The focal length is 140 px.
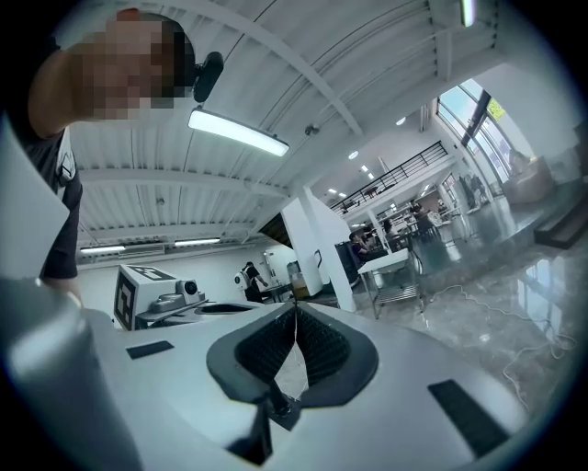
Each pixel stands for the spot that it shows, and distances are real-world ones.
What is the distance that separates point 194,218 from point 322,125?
3.15 meters

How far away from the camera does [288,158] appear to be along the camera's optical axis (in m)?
2.21

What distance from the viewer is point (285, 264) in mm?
4872

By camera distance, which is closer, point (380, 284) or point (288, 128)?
point (288, 128)

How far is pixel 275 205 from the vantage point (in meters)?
3.31

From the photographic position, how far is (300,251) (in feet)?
10.92

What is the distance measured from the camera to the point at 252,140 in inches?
51.92

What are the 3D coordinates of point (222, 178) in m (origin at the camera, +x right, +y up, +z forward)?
(-1.183, 0.914, 2.046)

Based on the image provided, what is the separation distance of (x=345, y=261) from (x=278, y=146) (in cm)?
259.6

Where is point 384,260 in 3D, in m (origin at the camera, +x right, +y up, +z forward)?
(1.252, -0.381, 1.719)

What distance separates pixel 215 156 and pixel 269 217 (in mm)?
2173

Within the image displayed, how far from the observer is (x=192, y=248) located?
372.6 cm

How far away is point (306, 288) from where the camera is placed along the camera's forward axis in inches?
125.45

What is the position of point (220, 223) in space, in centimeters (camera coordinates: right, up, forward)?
(-197.9, 27.6, 341.4)

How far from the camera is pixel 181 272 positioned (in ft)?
11.13

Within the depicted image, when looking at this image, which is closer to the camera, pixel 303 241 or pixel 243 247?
pixel 303 241

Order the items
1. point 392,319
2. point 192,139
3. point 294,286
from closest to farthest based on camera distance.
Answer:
1. point 192,139
2. point 392,319
3. point 294,286

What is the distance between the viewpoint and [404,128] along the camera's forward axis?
4.66 metres

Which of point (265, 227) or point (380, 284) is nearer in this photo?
point (380, 284)

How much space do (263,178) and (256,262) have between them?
3252 mm

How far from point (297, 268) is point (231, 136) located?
395.7 centimetres

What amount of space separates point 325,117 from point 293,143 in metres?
0.62

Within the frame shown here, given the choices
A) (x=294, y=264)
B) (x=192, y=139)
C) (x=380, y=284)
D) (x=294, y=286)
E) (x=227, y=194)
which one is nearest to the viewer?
(x=192, y=139)
